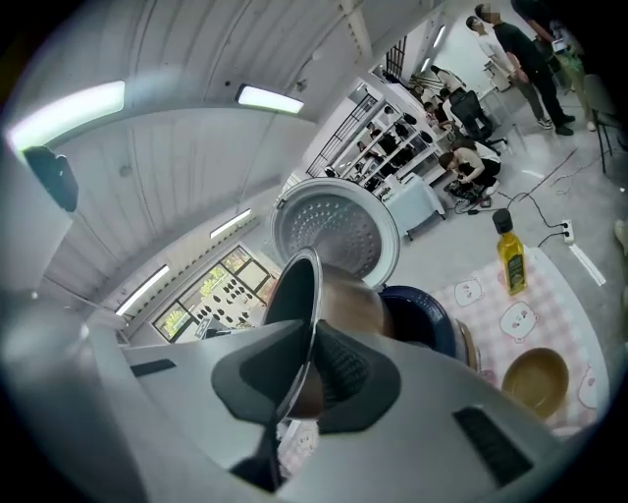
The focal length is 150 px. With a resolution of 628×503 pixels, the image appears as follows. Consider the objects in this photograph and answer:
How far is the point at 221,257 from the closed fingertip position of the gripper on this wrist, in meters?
4.753

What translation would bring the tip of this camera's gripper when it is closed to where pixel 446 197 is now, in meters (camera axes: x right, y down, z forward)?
(1.589, -0.656, 1.245)

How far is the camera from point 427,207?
153.4 cm

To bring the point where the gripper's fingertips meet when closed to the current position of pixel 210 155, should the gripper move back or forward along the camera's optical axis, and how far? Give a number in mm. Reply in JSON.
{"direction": "forward", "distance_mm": 1430}

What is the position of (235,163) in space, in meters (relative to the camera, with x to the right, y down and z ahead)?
(-1.271, -1.377, 2.032)

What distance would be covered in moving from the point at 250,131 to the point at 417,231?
107.53 inches

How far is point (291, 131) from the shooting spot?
2.274 meters

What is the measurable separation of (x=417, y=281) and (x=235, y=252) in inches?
181.52

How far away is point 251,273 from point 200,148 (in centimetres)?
364.3

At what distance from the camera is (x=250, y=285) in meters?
4.190

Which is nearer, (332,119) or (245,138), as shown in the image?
(245,138)

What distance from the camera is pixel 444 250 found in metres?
1.374

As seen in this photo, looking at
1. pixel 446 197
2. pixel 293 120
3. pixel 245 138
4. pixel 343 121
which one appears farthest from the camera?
pixel 343 121

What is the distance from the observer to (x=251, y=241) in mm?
4643

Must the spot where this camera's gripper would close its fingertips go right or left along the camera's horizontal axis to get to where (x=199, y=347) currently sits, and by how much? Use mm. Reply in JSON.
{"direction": "left", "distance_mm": 47}

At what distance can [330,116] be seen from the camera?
2.580 metres

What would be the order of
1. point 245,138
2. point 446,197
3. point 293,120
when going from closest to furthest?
point 446,197 → point 245,138 → point 293,120

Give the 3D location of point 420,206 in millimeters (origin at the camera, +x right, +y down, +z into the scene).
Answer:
(1330, -523, 1572)

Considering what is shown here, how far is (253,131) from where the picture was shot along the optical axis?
1.714 m

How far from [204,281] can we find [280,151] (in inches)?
152.71

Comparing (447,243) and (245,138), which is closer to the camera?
(447,243)

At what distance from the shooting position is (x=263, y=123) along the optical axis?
1.693m

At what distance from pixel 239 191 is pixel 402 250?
3.249 m

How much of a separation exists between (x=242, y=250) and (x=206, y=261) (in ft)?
3.817

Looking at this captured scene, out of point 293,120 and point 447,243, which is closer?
point 447,243

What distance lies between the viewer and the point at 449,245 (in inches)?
53.12

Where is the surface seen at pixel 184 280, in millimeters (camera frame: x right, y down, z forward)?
(-3470, 856, 3200)
